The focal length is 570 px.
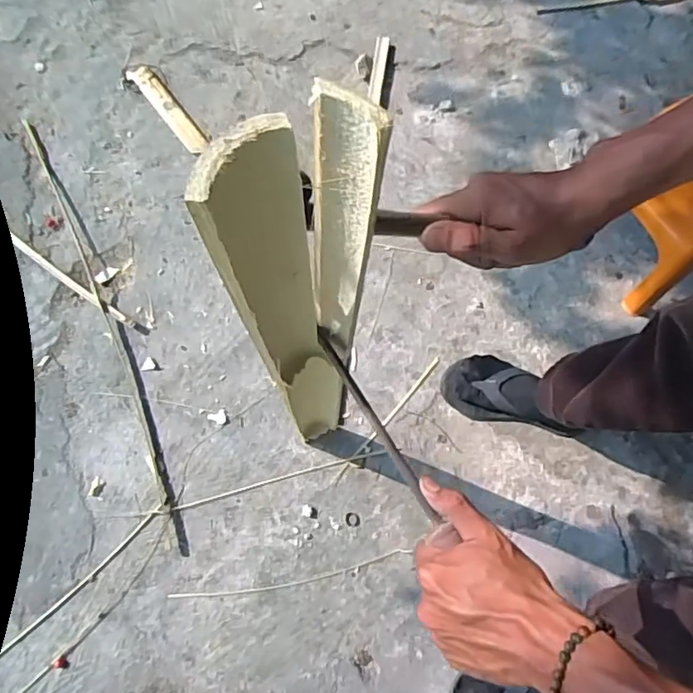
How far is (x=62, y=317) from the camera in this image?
113.5 centimetres

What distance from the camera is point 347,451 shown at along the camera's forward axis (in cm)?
108.3

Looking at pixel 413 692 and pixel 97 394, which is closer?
pixel 413 692

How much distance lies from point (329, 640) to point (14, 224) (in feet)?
3.376

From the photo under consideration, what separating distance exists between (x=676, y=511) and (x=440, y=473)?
1.512ft

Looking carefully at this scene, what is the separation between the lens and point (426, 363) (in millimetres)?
1137

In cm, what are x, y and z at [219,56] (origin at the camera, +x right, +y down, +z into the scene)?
(-29.9, -68.0, 133.6)

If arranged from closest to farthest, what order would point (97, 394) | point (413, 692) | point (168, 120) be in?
point (413, 692), point (97, 394), point (168, 120)

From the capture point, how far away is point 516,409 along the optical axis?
1.078 m

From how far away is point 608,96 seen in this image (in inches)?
53.56

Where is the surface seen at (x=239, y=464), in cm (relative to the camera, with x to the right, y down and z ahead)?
(-20.2, 22.2, 106.9)

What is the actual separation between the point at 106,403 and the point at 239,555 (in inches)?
15.02

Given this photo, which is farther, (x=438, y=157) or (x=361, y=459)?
(x=438, y=157)

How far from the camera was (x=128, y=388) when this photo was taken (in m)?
1.092

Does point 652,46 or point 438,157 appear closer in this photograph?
point 438,157

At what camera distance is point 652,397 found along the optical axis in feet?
2.633

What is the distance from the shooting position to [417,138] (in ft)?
4.258

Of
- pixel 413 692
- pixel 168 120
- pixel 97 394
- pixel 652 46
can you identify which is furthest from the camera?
pixel 652 46

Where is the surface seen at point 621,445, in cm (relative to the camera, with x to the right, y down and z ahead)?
(53.6, 19.3, 111.0)

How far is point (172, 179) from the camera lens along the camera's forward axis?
4.014 feet

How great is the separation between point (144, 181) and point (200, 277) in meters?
0.258

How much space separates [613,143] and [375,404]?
0.776 m

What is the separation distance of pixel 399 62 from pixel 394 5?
0.147 meters
